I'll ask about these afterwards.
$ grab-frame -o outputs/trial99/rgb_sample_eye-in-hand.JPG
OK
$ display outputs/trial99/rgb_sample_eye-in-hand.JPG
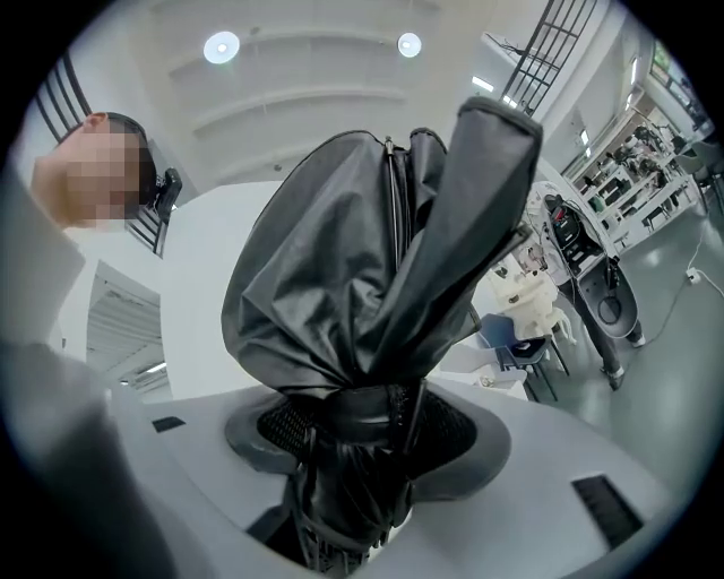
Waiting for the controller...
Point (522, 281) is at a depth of 1.58 m.
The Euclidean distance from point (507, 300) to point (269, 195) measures 2.83 m.
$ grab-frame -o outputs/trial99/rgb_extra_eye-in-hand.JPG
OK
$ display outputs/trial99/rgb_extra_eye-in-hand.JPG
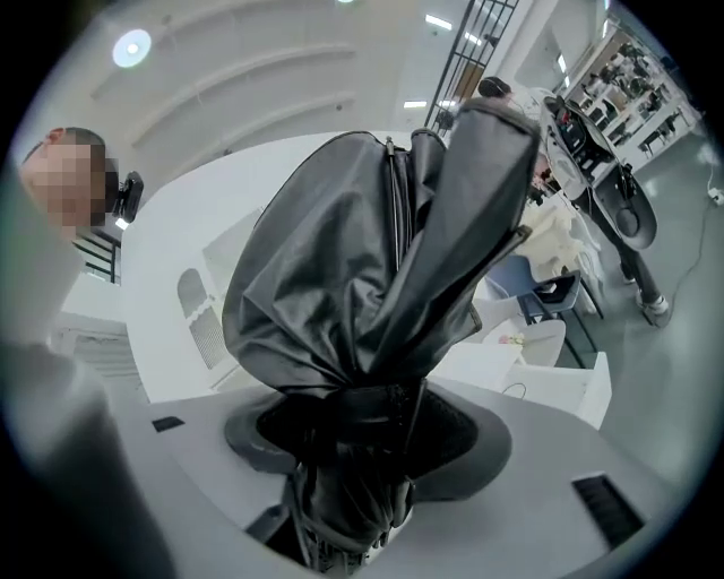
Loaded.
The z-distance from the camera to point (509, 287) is 0.94 m.
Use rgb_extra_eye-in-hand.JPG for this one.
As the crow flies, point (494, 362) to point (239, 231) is 1.28 m.
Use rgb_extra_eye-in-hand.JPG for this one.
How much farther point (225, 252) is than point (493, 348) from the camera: 0.39 m.
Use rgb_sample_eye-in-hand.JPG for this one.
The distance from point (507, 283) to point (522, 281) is 0.19 m.
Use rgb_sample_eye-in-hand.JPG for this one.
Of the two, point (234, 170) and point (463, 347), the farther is point (234, 170).
